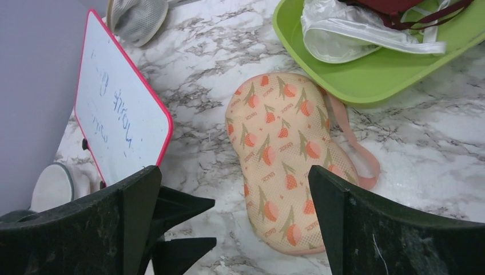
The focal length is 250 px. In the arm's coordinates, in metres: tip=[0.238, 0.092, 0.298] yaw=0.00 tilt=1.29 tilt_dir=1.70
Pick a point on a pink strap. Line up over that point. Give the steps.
Pink strap: at (368, 183)
Spot straight below the gripper: (313, 211)
Error right in the picture ~ 0.087 m
Error up in the picture ~ 0.037 m
Picture right, in the arm's axes = (cos(yaw), sin(yaw)) = (cos(0.00), sin(0.00)) = (1.000, 0.000)
Picture up, in the arm's axes = (-sin(yaw), cos(yaw)) = (0.000, 1.000)
Move = error right * picture right + error up * picture up = 0.087 * (1.000, 0.000) + 0.037 * (0.000, 1.000) = (0.087, 0.037) m
Target = tip + move = (0.238, 0.092) + (0.087, 0.037) = (0.325, 0.129) m
Distance to move = sqrt(0.087**2 + 0.037**2) = 0.095 m
Lined up before moving (within 0.02 m)? 0.095 >= 0.02, so no
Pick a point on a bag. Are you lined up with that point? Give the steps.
Bag: at (277, 114)
Spot straight below the gripper: (313, 211)
Error right in the picture ~ -0.035 m
Error up in the picture ~ 0.160 m
Picture right, in the arm's axes = (cos(yaw), sin(yaw)) = (cos(0.00), sin(0.00)) = (1.000, 0.000)
Picture up, in the arm's axes = (-sin(yaw), cos(yaw)) = (0.000, 1.000)
Move = error right * picture right + error up * picture up = -0.035 * (1.000, 0.000) + 0.160 * (0.000, 1.000) = (-0.035, 0.160) m
Target = tip + move = (0.238, 0.092) + (-0.035, 0.160) = (0.203, 0.252) m
Distance to move = sqrt((-0.035)**2 + 0.160**2) = 0.164 m
Lined up (within 0.02 m)? 0.164 >= 0.02, so no
